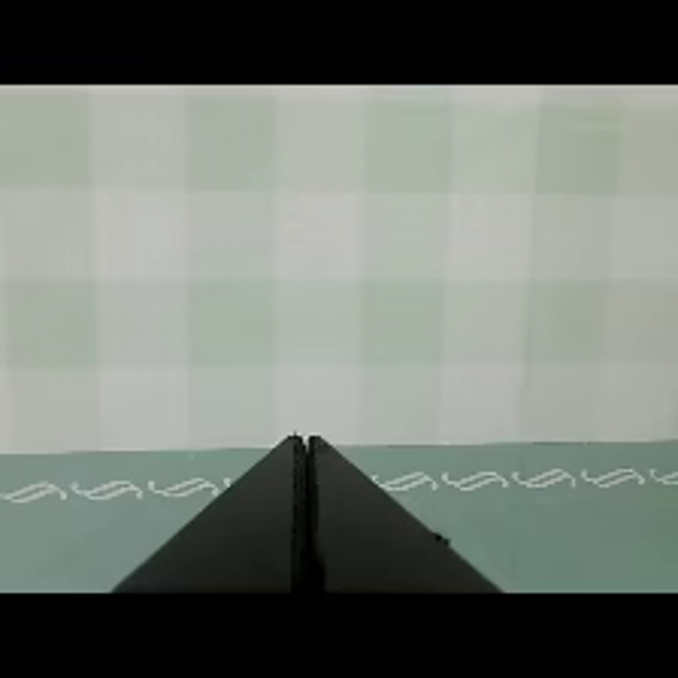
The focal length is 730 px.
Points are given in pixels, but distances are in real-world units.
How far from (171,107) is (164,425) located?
0.460ft

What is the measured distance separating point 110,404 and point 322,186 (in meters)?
0.14

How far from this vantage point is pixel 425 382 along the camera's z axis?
0.34m

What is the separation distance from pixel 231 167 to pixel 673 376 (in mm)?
231

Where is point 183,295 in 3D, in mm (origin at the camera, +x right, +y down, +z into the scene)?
(-59, -25, 324)

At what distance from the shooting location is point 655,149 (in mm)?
332

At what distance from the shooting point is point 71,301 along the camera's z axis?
320 millimetres

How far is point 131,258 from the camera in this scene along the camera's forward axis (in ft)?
1.05

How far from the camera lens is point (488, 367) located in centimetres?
34.2

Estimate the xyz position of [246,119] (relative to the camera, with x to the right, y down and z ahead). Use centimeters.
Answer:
(-3.0, -10.0, 31.4)

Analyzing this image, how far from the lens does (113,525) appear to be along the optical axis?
1.109ft

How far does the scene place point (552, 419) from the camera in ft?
1.15

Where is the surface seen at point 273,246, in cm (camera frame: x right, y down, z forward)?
(-1.9, -4.6, 32.4)

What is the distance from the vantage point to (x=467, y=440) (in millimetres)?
347

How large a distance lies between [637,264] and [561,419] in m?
0.08

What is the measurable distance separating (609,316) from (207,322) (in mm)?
188

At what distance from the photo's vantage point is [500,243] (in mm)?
333

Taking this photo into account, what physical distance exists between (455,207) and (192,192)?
117 millimetres
